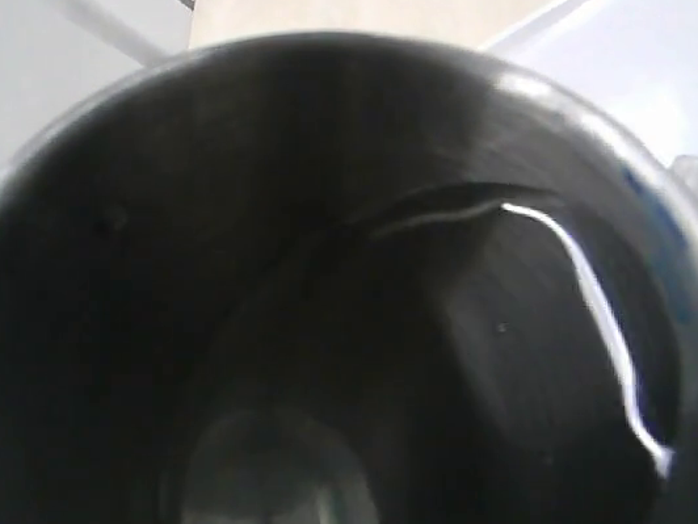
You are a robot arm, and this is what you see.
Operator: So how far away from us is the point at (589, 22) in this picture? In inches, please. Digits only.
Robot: 14.6
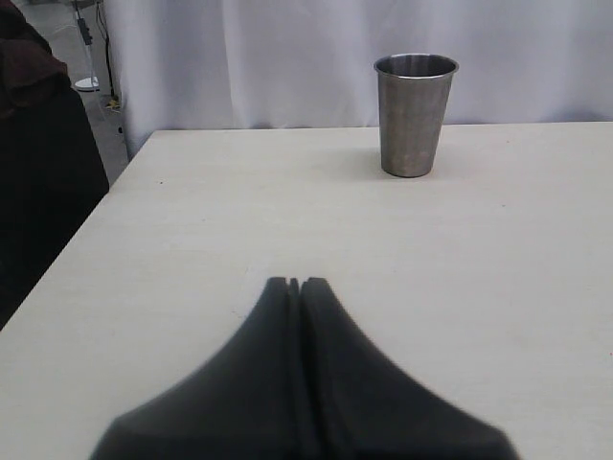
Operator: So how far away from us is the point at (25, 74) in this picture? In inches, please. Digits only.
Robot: 18.7
